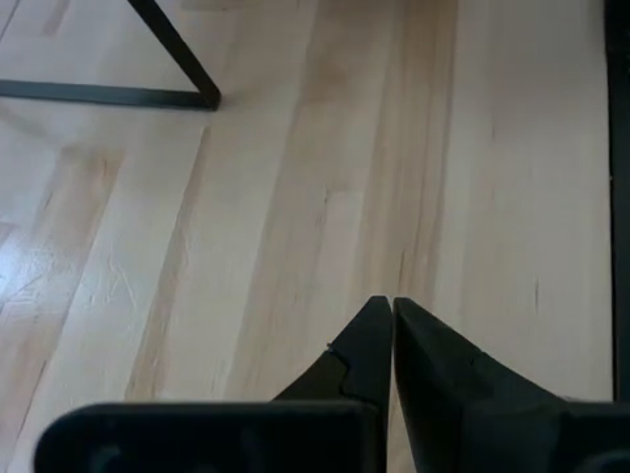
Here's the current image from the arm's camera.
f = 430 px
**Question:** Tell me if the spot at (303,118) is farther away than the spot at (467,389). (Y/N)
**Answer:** Y

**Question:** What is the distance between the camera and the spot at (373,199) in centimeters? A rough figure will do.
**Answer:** Its depth is about 19 centimeters.

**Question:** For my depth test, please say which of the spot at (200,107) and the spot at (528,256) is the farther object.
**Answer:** The spot at (200,107) sits farther back.

